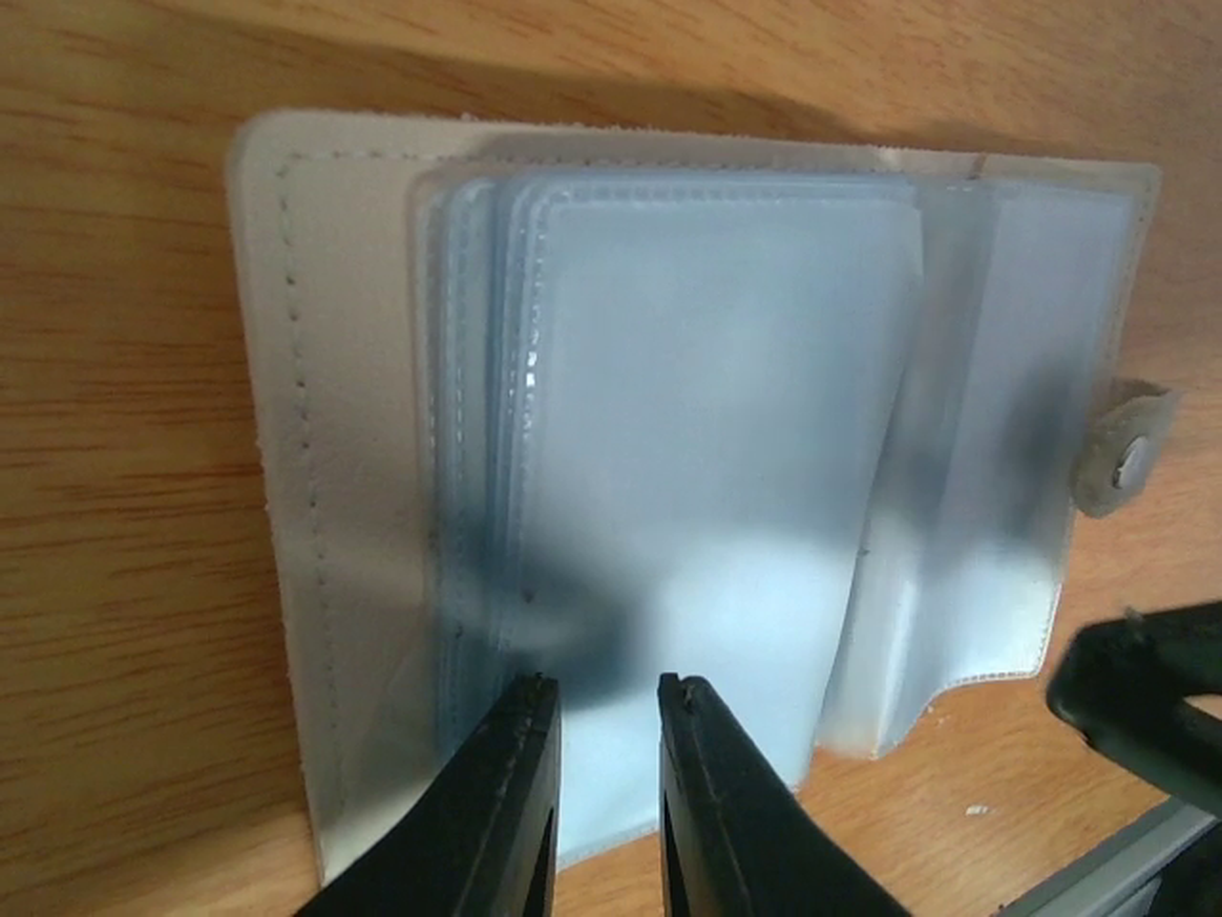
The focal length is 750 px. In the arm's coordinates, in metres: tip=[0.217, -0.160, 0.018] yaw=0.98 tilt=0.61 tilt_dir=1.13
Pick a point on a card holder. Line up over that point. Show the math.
Card holder: at (344, 383)
Where the gripper would land: (609, 716)
Gap right in the picture ≈ -0.026 m
Gap up in the picture ≈ 0.046 m
Picture right, in the arm's axes = (cos(yaw), sin(yaw)) = (cos(0.98), sin(0.98)) = (0.557, 0.830)
Picture up, in the arm's axes = (-sin(yaw), cos(yaw)) = (-0.830, 0.557)
Move = gap right × picture right + gap up × picture up = -0.026 × (0.557, 0.830) + 0.046 × (-0.830, 0.557) = (-0.053, 0.004) m
New position = tip + move = (0.217, -0.160) + (-0.053, 0.004) = (0.164, -0.156) m
Length of the move = √((-0.053)² + 0.004²) = 0.053 m
Lined up to begin with (within 0.02 m)? 0.053 ≥ 0.02, so no
